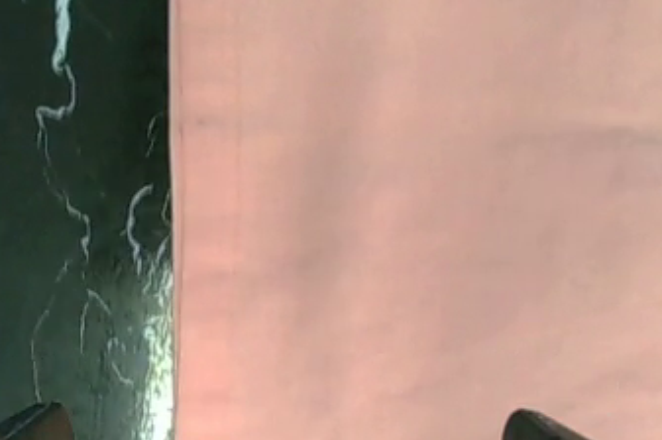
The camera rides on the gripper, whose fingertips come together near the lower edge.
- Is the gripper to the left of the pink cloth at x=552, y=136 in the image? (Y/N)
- Y.
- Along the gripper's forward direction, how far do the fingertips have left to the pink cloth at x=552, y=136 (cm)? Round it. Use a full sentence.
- Moving straight along its axis, the tool tip reaches the level of the pink cloth at x=552, y=136 after 21 cm.
